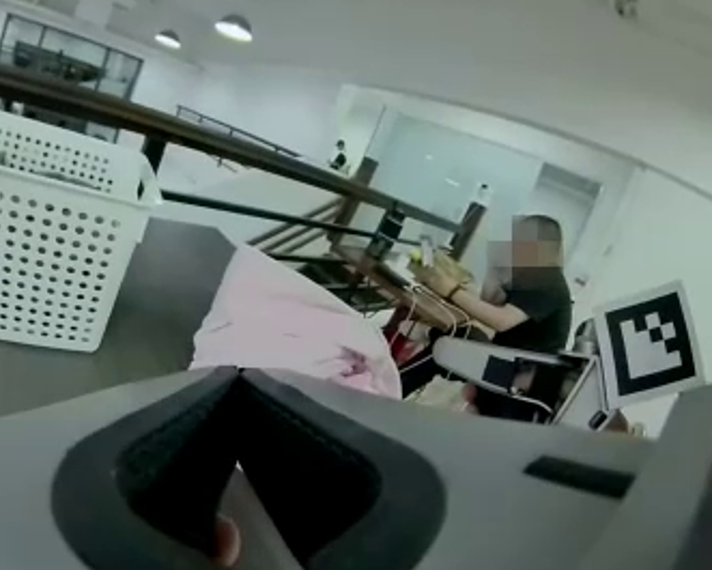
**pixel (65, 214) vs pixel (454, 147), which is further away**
Pixel (454, 147) sits farther back.

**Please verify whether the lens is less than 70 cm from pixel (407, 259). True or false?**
False

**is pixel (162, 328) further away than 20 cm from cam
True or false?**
True

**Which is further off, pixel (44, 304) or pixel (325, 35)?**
Looks like pixel (325, 35).

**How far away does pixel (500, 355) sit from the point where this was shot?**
Its depth is about 25 cm.

